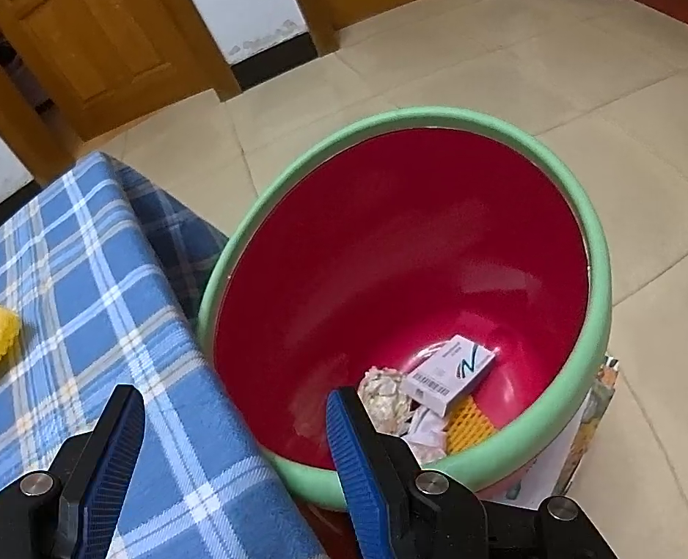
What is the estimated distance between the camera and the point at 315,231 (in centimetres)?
34.5

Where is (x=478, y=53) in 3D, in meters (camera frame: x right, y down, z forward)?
(0.512, -0.774, 1.416)

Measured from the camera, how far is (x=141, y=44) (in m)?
1.645

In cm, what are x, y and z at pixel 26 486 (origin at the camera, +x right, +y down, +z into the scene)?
(-5.6, 3.9, 6.2)

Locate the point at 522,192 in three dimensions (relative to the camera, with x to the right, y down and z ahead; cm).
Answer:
(11.8, -5.5, 27.6)

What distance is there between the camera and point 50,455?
7.30 inches

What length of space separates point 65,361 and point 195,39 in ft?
5.465

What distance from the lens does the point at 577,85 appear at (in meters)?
1.167

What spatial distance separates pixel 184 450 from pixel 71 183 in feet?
1.117

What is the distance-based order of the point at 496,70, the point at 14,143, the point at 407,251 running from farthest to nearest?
the point at 14,143 → the point at 496,70 → the point at 407,251

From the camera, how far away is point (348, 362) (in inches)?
17.11

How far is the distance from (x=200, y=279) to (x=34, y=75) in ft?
6.382

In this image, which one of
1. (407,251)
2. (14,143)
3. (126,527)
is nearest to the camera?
(126,527)

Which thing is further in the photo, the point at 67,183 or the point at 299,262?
the point at 67,183

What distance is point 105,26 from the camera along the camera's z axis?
60.84 inches

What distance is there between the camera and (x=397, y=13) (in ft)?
5.977

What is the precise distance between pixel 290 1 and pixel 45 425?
5.812ft

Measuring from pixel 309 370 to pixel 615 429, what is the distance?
537mm

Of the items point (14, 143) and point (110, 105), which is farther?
point (110, 105)

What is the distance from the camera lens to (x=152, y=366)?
8.12 inches

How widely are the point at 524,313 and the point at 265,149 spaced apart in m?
1.159

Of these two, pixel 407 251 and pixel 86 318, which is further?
pixel 407 251

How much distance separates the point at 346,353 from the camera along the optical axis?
0.430m
